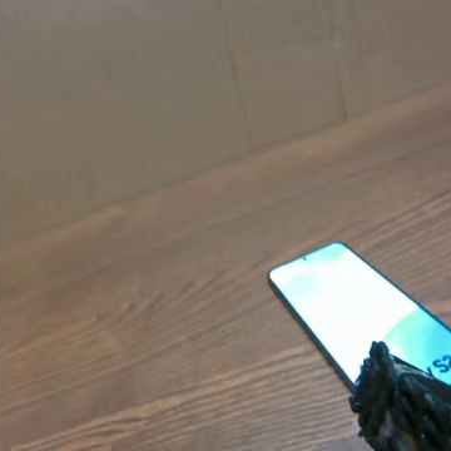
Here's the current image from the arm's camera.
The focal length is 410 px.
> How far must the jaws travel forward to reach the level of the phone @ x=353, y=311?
Around 6.7 inches to go.
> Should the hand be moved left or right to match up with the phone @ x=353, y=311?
Looks like right.
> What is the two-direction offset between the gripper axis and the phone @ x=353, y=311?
The gripper should go 5.3 inches to the right and 4.5 inches down.
